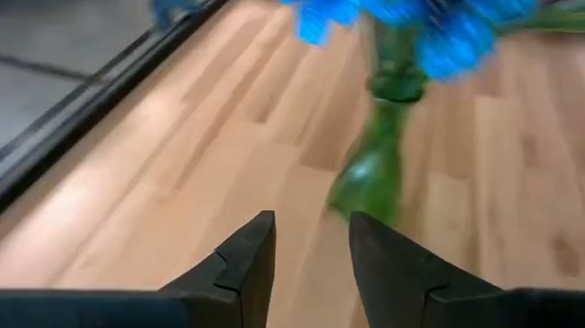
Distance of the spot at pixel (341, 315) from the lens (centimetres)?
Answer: 23.6
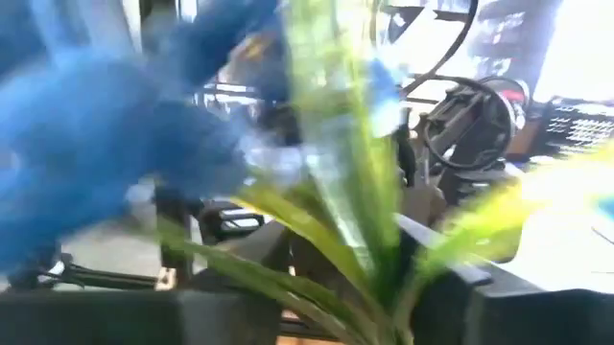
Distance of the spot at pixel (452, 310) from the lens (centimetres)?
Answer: 6.5
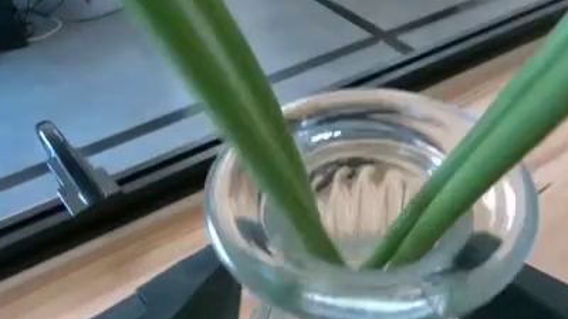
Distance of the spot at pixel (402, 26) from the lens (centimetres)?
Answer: 241.3
